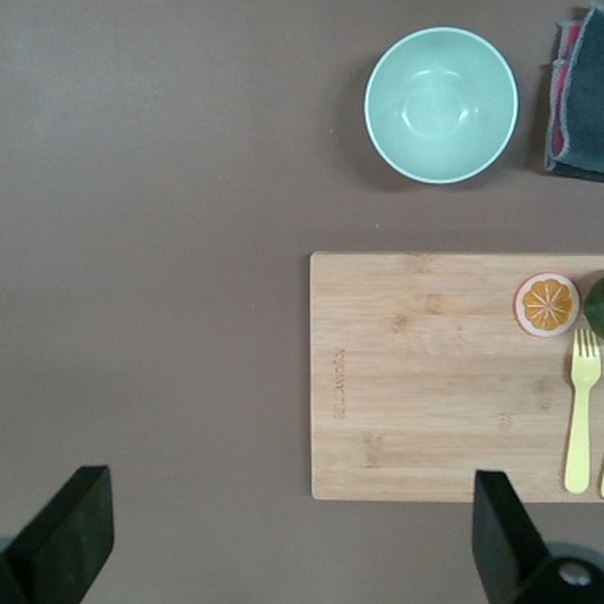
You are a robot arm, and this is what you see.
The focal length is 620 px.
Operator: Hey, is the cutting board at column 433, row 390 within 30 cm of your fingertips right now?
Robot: no
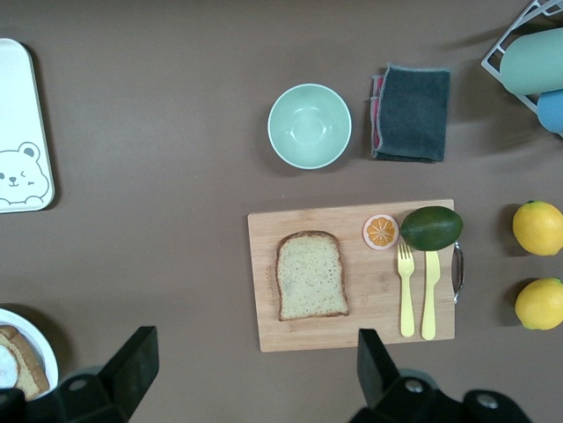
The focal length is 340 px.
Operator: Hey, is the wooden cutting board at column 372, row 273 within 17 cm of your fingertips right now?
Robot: no
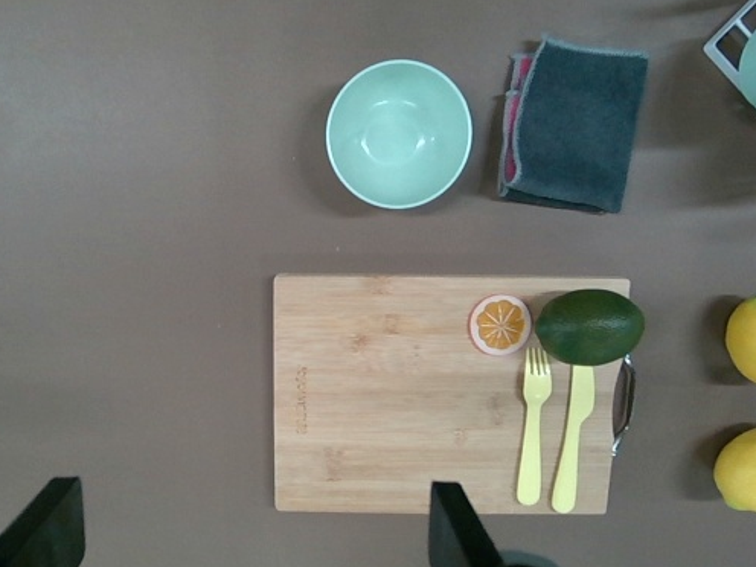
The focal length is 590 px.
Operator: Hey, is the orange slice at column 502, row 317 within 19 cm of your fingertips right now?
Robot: no
